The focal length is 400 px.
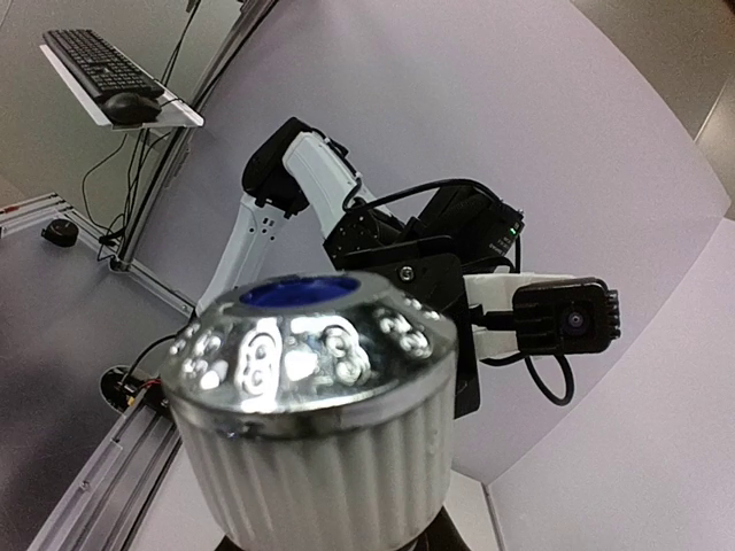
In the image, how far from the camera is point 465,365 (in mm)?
195

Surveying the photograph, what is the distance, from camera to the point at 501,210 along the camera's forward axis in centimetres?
25.8

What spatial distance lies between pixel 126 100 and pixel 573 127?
2.575 ft

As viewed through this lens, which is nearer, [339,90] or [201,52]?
[339,90]

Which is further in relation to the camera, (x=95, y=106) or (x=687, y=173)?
(x=687, y=173)

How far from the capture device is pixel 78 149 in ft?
2.880

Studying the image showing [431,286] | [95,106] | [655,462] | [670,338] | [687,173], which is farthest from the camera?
[670,338]

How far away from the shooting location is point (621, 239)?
2.396 ft

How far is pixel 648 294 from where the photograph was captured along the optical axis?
77.6 centimetres

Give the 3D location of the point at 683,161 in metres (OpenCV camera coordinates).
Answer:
(0.732, -0.260, 0.658)

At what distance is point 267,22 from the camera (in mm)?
597

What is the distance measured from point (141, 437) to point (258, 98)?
59.3cm

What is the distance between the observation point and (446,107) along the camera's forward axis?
0.651 meters

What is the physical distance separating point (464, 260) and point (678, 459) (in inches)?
27.97

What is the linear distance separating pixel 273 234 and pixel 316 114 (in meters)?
0.257

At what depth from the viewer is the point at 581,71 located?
61.2 cm

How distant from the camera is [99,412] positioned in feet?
1.506

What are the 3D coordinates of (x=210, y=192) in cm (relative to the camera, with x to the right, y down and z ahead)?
(-28.4, -16.1, 71.0)

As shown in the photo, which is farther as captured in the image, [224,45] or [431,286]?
[224,45]

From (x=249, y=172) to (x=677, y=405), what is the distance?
0.912m

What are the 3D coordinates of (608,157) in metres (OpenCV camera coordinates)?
(0.504, -0.240, 0.670)

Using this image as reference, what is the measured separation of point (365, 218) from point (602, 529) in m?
0.789

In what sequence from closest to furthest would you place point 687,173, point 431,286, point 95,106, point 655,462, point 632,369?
point 431,286, point 95,106, point 655,462, point 687,173, point 632,369
